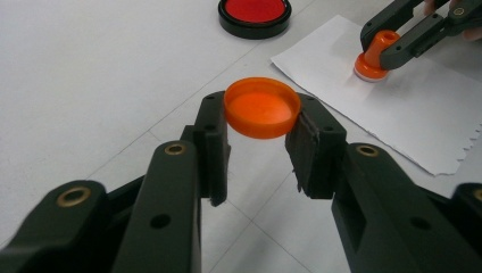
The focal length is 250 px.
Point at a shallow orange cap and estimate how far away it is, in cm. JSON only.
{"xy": [262, 101], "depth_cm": 10.7}
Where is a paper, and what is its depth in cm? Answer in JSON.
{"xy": [417, 109], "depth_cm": 18.0}
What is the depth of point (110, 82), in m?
0.192
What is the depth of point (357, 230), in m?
0.072
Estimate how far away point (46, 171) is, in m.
0.151
